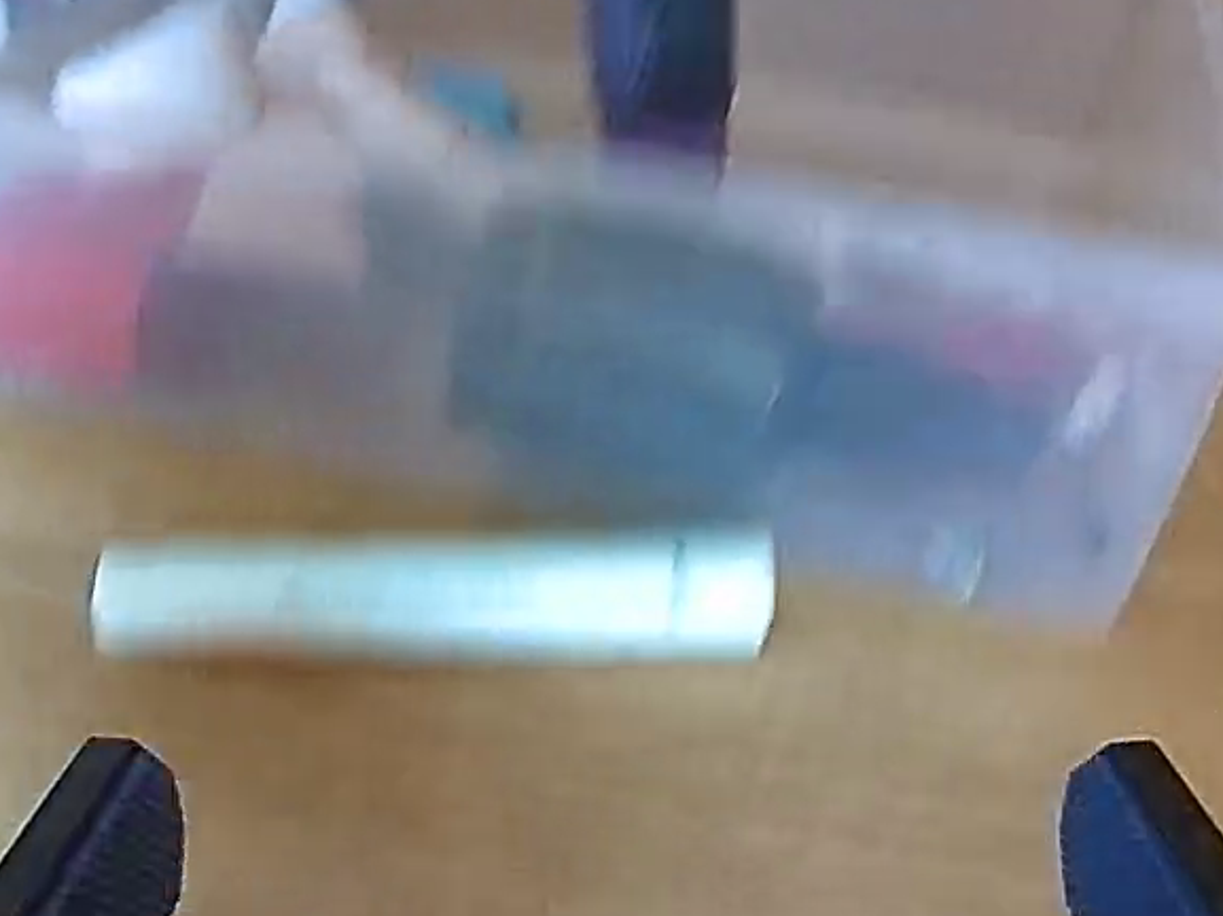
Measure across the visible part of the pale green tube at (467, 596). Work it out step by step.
Actual size ≈ 10.8 cm
Edge pixels: (89, 599), (774, 595)
Size in pixels = sqrt((774 - 89)^2 + (599 - 595)^2) = 685 px
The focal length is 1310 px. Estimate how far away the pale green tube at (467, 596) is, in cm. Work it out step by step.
Depth = focal length * actual size / size in pixels = 1310 * 10.8 / 685 = 20.7 cm
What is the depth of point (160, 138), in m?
0.180
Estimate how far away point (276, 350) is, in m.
0.208
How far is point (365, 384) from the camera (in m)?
0.209
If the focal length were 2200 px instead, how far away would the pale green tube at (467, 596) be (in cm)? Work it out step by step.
Depth = focal length * actual size / size in pixels = 2200 * 10.8 / 685 = 34.7 cm
